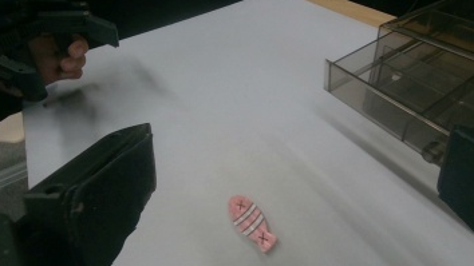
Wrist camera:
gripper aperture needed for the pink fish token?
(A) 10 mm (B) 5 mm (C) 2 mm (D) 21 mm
D
